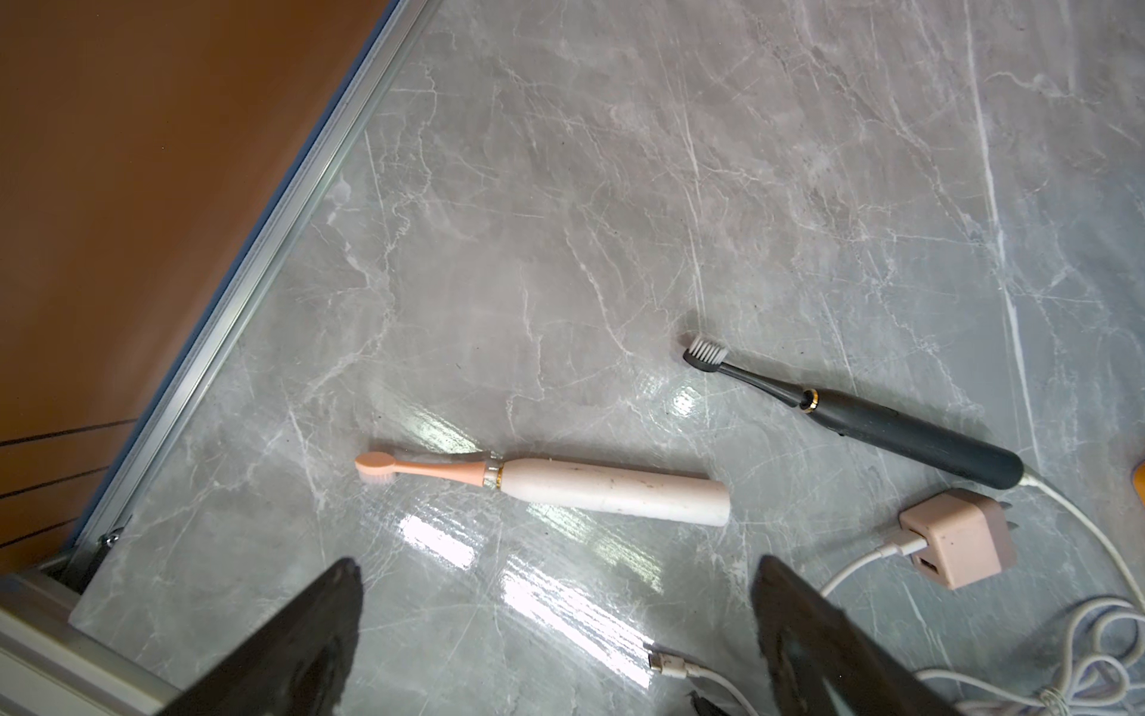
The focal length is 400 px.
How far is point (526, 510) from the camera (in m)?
0.25
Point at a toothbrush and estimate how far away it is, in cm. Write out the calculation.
Pixel: (844, 413)
Endpoints: (684, 353), (1020, 478)
Apparent size = √((1020 - 684)² + (478 - 353)²) = 358 px
Physical size ≈ 22.0 cm
Distance from the camera = focal length · physical size / apparent size = 400 · 22.0 / 358 = 24.6 cm
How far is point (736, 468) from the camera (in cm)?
25.7
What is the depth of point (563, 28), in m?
0.25
